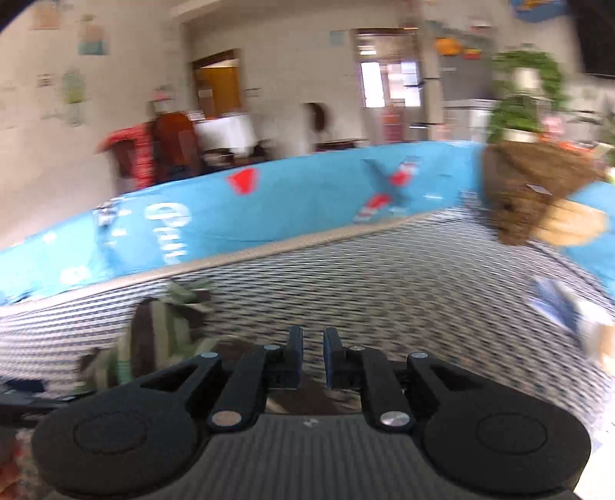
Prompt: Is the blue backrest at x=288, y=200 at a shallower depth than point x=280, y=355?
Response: no

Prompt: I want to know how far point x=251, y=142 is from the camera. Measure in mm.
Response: Close to 1918 mm.

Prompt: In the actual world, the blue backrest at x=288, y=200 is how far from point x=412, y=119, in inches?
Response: My estimate is 99.8 in.

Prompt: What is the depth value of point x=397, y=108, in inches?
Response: Its depth is about 151.8 in.

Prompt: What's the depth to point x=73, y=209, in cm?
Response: I'd say 135.0 cm.

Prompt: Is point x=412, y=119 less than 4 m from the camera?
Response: yes

